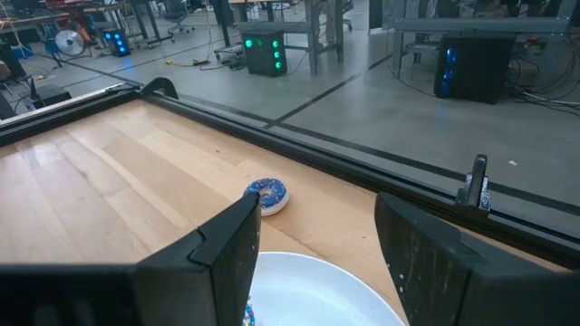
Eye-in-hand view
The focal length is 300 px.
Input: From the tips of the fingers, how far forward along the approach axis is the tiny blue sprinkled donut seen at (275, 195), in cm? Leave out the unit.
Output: 17.9
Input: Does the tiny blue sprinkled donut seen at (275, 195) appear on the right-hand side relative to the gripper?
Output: No.
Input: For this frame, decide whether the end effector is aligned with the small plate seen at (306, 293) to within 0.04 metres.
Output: No.
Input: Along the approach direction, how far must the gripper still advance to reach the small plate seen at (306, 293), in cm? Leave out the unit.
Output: 6.5
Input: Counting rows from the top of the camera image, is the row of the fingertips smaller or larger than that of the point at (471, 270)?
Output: Smaller.
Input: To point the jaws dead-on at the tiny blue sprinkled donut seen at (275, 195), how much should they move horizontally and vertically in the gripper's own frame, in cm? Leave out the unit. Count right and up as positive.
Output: -2.6, -8.4
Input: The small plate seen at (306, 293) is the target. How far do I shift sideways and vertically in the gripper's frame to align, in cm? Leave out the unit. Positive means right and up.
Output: 0.2, -10.4
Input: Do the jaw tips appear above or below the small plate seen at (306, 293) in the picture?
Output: Above.
